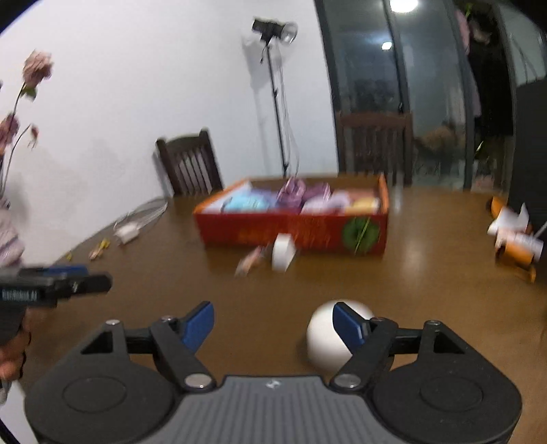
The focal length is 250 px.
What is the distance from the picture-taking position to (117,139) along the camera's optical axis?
73.7 centimetres

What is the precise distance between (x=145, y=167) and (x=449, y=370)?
42.44 inches

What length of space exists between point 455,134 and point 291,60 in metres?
1.465

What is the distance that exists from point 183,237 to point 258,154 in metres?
1.602

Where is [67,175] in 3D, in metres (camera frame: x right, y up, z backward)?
(-0.638, 0.220, -0.567)

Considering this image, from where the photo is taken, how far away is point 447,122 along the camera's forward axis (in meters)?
1.541

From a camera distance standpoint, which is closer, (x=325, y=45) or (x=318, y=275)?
(x=318, y=275)

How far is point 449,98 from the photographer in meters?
1.429

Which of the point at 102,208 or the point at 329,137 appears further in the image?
the point at 329,137

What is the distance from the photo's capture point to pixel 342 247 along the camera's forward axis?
37.1cm

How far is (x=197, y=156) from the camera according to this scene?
1157mm

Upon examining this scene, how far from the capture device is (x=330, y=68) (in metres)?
1.610

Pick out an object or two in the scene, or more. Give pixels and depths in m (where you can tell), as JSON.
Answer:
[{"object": "red cardboard box", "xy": [294, 228], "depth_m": 0.381}, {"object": "white ball", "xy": [328, 336]}, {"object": "white roll", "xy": [283, 252], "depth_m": 0.363}, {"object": "brown table", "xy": [427, 273], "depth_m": 0.303}]

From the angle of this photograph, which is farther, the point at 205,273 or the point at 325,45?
the point at 325,45

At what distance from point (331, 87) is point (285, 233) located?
1.839 metres

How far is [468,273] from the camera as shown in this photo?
282 millimetres

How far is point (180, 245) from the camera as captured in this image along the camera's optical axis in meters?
0.496

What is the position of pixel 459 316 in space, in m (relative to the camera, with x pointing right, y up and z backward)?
(0.211, -0.079, -0.225)
